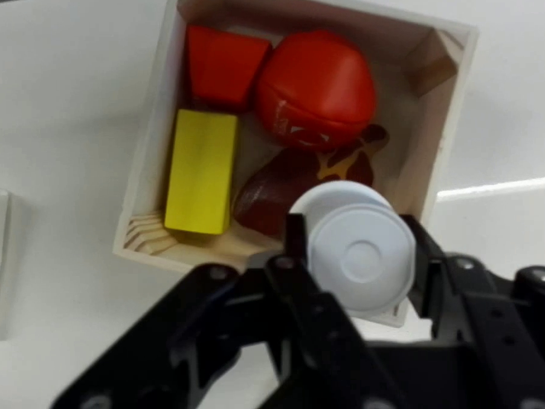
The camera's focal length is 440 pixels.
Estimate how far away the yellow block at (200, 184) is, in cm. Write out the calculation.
Actual span ≈ 6.0 cm
Opposite edges: (195, 232), (209, 112)
Apparent span = sqrt((209 - 195)^2 + (232 - 112)^2) = 121 px
Depth = focal length * actual span / apparent span = 440 * 6.0 / 121 = 21.8 cm
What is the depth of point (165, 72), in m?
0.199
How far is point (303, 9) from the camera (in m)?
0.202
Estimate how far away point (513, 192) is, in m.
0.246
